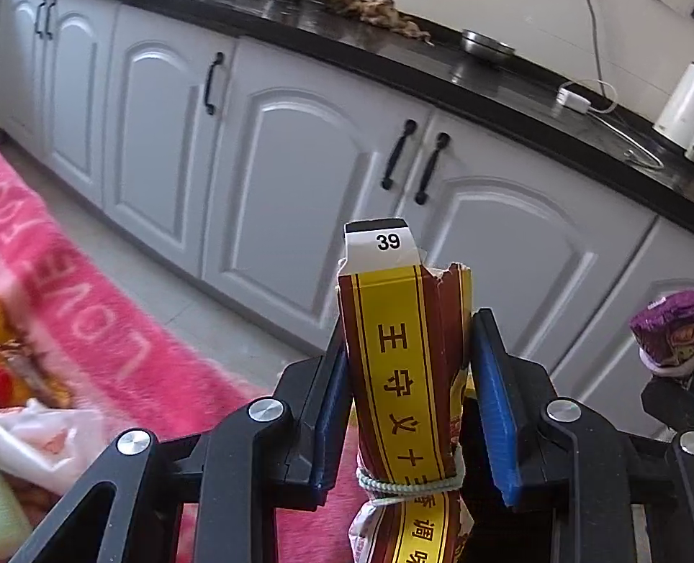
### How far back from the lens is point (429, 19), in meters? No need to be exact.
1.04 meters

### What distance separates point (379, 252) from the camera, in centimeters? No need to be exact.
10 centimeters

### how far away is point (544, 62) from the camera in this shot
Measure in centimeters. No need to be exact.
97 centimeters

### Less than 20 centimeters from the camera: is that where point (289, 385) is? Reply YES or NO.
YES

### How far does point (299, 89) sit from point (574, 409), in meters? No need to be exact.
0.74 meters

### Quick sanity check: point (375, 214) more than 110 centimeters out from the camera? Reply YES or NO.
NO

